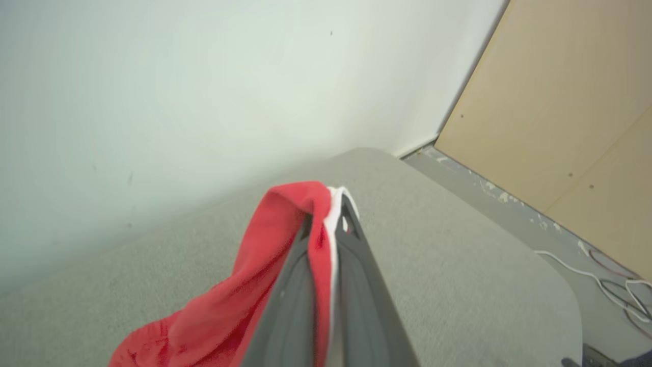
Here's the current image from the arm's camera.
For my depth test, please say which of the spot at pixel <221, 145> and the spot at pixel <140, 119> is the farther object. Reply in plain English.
In terms of distance to the camera, between the spot at pixel <221, 145> and the spot at pixel <140, 119> the larger belongs to the spot at pixel <221, 145>.
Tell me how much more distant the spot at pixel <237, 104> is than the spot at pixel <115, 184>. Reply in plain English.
The range offset of the spot at pixel <237, 104> beyond the spot at pixel <115, 184> is 7.6 centimetres.
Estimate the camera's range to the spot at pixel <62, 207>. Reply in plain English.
From the lens, the spot at pixel <62, 207> is about 32.7 centimetres away.
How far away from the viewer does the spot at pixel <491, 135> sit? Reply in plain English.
The depth at the spot at pixel <491, 135> is 109.4 centimetres.
